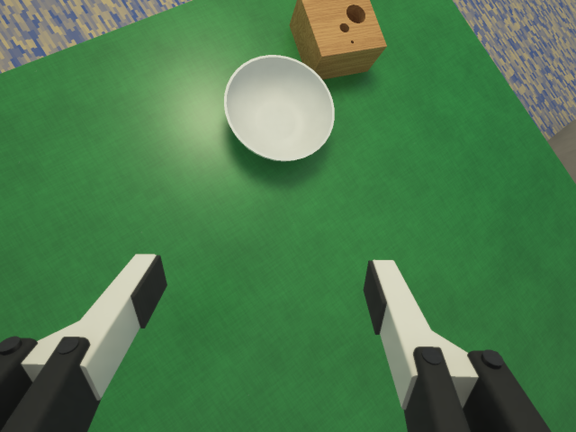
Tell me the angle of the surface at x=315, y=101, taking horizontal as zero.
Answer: 53°
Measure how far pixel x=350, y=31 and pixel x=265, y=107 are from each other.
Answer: 15 cm
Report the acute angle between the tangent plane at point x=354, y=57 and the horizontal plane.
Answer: 90°
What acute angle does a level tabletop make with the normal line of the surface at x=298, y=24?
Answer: 0°
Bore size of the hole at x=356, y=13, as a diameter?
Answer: 3 cm
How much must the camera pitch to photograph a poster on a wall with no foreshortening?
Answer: 74°
